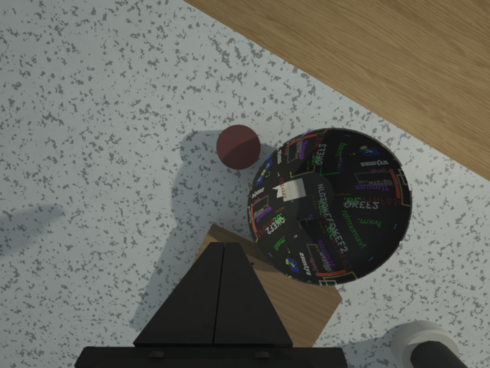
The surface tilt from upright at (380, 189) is 29 degrees.
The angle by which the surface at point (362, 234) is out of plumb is 33 degrees.
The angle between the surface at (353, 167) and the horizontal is 53 degrees.
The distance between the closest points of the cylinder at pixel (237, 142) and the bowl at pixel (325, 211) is 1.9 cm.
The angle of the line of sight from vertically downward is 9 degrees.
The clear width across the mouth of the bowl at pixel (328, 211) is 17.0 cm.
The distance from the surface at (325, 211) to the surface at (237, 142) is 16.3 cm.
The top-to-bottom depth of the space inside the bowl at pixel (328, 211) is 7.7 cm.
